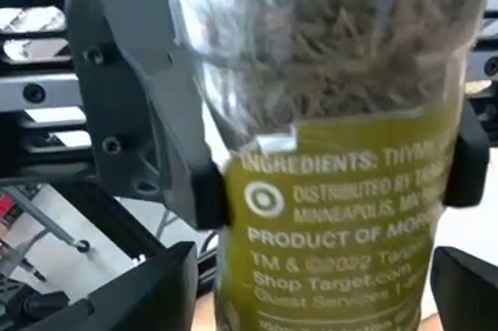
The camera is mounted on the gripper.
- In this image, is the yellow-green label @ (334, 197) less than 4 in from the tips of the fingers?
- yes
